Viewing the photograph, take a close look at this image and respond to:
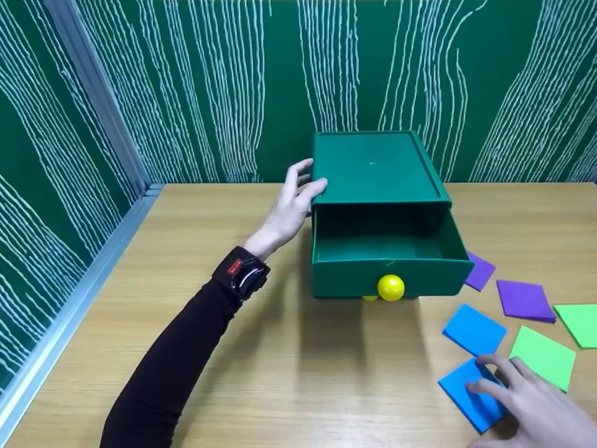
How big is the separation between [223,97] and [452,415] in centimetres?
72.8

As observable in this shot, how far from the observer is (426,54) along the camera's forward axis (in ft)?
2.110

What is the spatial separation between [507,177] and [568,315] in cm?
42.8

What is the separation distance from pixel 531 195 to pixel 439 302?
417 millimetres

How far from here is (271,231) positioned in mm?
430

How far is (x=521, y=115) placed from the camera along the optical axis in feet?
2.384

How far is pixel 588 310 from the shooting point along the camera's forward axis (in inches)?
20.81

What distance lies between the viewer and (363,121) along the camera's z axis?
756 mm

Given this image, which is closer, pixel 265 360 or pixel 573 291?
pixel 265 360

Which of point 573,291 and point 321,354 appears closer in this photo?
point 321,354

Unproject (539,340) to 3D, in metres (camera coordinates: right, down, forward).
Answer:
(0.377, 0.182, 0.495)

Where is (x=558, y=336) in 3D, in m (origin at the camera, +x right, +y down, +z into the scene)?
(0.413, 0.177, 0.500)

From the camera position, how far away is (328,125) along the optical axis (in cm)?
76.7

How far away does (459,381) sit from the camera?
1.516 ft

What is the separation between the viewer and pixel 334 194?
1.468 ft

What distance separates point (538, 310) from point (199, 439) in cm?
55.8

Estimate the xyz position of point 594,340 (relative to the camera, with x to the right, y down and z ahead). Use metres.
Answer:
(0.464, 0.181, 0.491)

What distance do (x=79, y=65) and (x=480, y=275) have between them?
0.901m

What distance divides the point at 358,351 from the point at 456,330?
0.533 feet

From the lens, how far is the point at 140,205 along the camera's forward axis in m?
0.862
